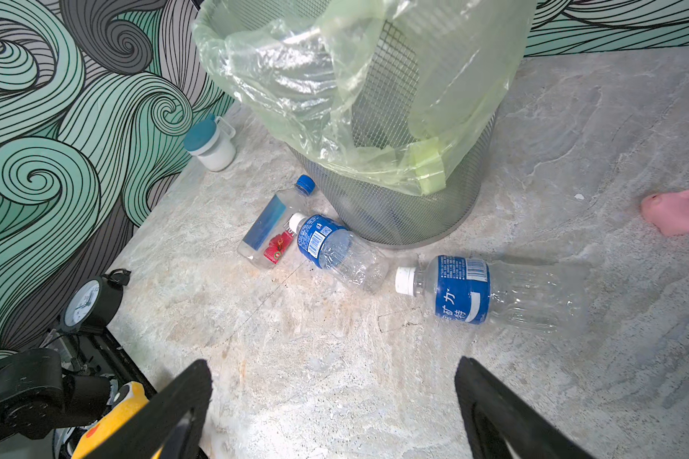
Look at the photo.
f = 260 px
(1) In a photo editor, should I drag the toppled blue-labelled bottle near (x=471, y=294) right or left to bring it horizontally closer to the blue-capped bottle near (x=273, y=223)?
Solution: left
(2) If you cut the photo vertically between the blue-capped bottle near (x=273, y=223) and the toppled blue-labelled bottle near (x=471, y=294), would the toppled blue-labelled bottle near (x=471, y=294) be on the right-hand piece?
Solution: yes
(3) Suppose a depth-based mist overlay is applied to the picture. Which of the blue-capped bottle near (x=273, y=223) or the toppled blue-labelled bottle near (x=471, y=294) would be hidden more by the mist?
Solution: the blue-capped bottle
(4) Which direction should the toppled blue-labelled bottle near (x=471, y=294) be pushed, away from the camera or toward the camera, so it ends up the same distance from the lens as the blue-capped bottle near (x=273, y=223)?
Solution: away from the camera
